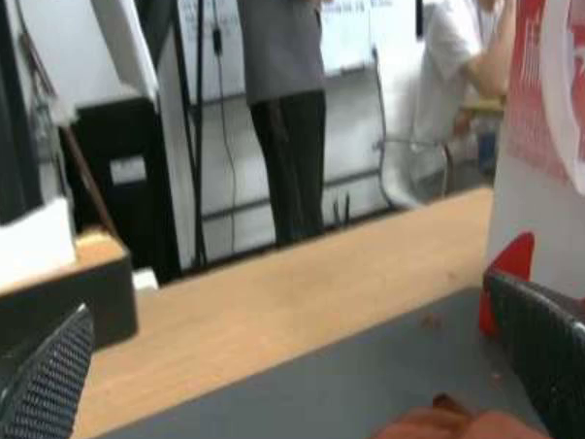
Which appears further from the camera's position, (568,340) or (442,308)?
(442,308)

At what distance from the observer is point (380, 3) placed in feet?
8.78

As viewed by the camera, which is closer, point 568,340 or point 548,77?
point 568,340

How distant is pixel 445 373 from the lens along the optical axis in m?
0.44

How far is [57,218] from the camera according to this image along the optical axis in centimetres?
52.0

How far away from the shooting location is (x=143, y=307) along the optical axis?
54.4 cm

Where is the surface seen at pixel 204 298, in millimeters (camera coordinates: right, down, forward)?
(-109, 73, 564)

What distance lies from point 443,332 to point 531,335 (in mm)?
416

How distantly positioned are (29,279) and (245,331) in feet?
0.80

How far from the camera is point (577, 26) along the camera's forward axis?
0.37 meters

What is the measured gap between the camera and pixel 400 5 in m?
2.71

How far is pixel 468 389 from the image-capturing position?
420 mm

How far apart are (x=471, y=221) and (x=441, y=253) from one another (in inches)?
4.92

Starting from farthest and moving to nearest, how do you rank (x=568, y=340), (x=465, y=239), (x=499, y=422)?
(x=465, y=239)
(x=499, y=422)
(x=568, y=340)

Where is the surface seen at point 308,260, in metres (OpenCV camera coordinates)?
(0.020, 0.043, 0.649)

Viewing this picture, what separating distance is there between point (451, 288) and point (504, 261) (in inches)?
4.31

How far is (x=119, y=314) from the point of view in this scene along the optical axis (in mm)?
502

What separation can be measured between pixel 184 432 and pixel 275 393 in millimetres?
86

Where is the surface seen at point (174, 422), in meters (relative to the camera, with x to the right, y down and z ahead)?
(-0.100, 0.128, 0.380)

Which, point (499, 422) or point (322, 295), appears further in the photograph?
point (322, 295)

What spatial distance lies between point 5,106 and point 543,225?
26.24 inches

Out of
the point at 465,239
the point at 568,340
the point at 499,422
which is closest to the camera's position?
the point at 568,340

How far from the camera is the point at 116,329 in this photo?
509mm
